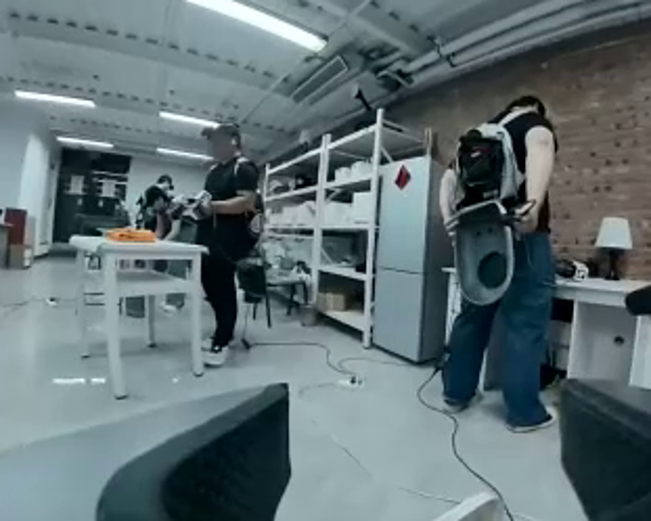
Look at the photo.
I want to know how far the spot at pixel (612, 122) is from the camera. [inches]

53.1 in.

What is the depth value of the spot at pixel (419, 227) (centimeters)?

The camera is 214.9 cm from the spot at pixel (419, 227).

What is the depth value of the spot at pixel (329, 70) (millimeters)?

3063 mm from the camera.

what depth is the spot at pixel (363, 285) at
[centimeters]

338.5 cm from the camera.

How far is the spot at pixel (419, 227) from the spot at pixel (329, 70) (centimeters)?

Roughly 211.4 cm.

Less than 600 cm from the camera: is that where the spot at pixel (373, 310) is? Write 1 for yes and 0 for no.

1

